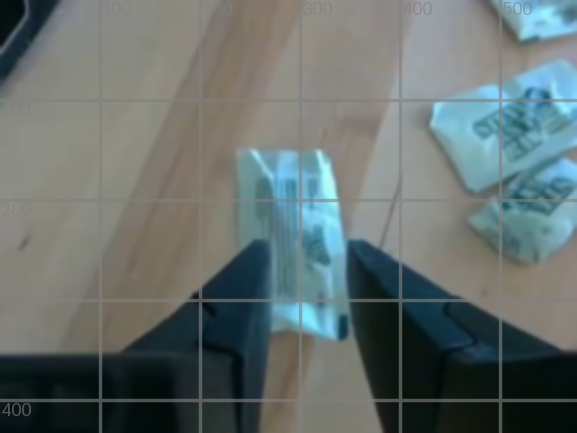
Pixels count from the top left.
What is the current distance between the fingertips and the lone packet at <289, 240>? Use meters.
0.032
